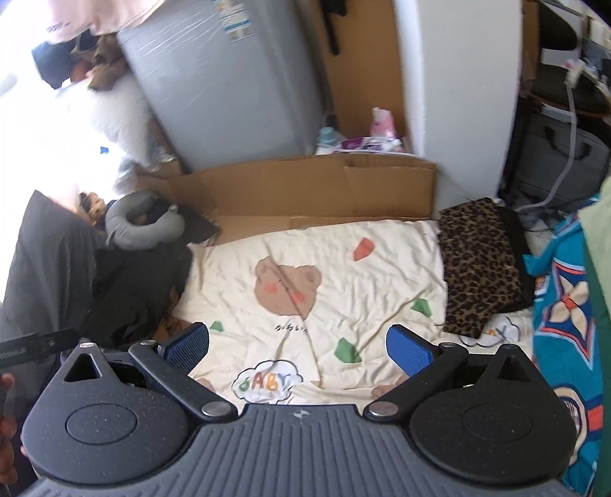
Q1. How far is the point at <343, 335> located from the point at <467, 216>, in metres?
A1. 0.463 m

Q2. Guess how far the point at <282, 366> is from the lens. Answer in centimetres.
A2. 64.4 cm

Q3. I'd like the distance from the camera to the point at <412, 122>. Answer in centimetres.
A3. 70.5 cm

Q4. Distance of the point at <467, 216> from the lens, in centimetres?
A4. 69.4 cm

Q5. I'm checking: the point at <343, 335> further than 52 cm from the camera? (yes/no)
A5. yes

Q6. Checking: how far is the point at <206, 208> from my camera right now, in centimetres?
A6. 107.5 cm

